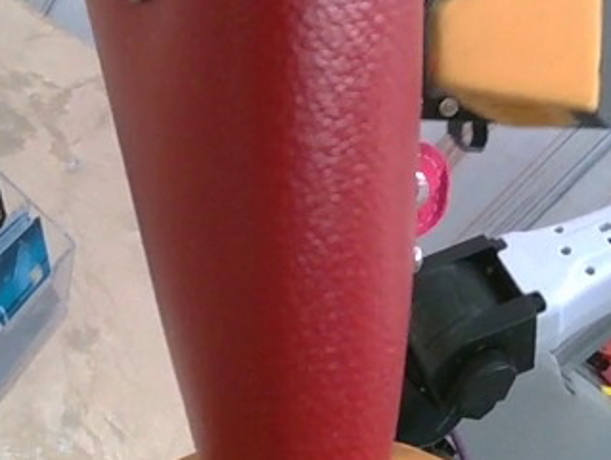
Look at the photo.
which one closer to camera, the spot at (x=516, y=106) or the spot at (x=610, y=374)? -> the spot at (x=516, y=106)
From the camera's viewpoint, is the spot at (x=608, y=215) closer in than the spot at (x=600, y=123)? True or false? -> false
How much distance lies between the spot at (x=610, y=374) and the spot at (x=608, y=215), point to point, in cm? -> 46.6 cm
What's the distance from my viewpoint to the spot at (x=456, y=390), in cm? -> 43.8 cm
distance from camera to the spot at (x=575, y=357), in cm? -> 81.9 cm
the camera and the spot at (x=556, y=376) less than 100 cm apart? True or false? -> true
